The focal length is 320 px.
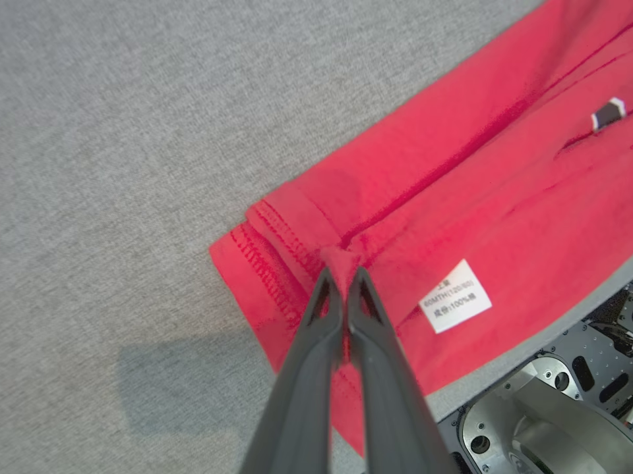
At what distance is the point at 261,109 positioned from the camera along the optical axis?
0.457ft

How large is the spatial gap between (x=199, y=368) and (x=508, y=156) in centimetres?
16.4

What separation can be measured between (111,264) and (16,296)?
39mm

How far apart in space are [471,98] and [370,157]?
5.4 centimetres

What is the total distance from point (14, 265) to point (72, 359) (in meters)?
0.043

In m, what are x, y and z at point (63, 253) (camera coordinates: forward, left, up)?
(0.136, 0.100, -0.007)

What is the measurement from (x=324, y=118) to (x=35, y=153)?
113 millimetres

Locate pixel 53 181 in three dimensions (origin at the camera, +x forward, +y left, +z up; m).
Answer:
(0.134, 0.102, 0.021)

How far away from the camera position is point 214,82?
5.39 inches

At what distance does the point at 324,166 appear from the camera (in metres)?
0.140

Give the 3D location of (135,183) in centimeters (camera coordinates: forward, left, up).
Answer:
(13.6, 7.1, 2.1)

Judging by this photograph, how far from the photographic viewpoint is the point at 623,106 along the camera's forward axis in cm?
15.0

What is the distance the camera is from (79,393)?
0.464 feet

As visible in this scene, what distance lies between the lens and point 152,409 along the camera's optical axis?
146mm

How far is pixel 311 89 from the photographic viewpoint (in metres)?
0.140

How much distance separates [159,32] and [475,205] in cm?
14.5

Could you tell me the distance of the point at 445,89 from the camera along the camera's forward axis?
0.142 meters

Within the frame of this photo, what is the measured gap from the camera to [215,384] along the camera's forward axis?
14.8 cm
